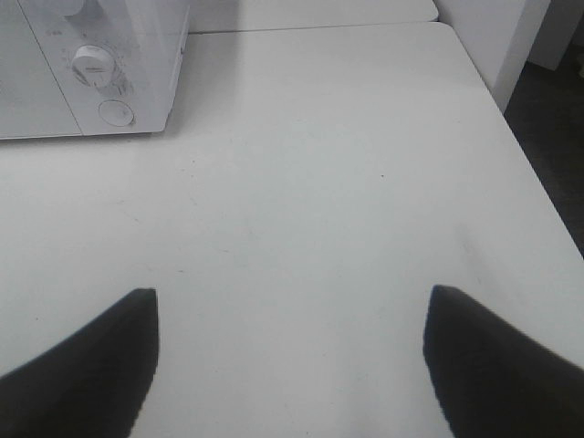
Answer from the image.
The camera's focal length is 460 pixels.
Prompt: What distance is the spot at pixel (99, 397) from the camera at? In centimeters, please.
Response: Around 8.6 centimeters

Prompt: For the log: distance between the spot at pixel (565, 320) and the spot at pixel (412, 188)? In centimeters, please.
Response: Around 17.8 centimeters

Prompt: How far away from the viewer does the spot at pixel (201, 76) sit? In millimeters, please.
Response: Around 620 millimeters

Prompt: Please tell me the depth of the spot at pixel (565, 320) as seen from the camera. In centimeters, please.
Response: Around 37.4 centimeters

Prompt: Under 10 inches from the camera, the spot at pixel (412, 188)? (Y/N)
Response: N

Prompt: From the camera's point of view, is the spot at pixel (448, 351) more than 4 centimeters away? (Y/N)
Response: Y

